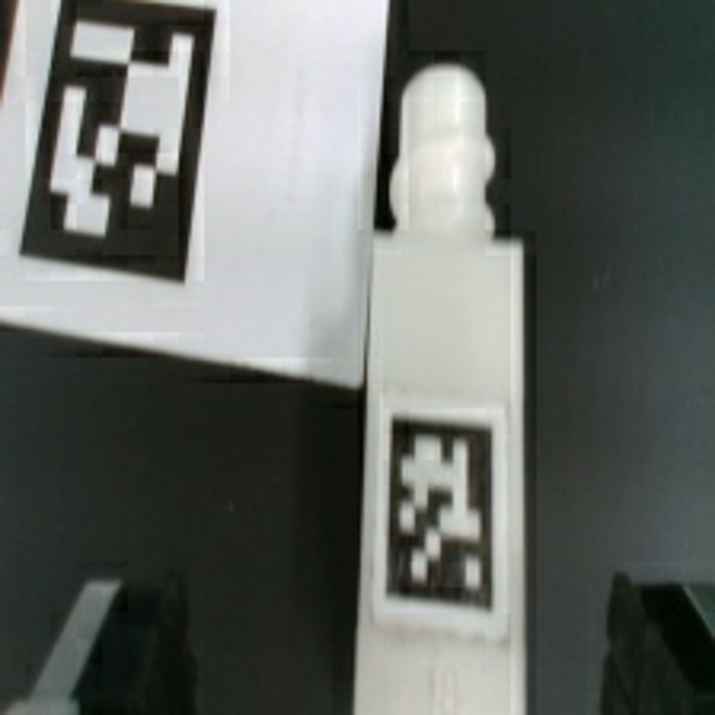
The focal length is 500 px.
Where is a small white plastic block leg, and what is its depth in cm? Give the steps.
Pixel: (442, 630)
Opposite edges: (368, 391), (521, 391)
Apparent span = 521 − 368 = 153 px
True span ≈ 3.0 cm
Depth = focal length × true span ÷ apparent span = 500 × 3.0 ÷ 153 = 9.8 cm
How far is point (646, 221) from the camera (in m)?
0.132
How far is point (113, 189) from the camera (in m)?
0.141
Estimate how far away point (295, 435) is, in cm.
12.9
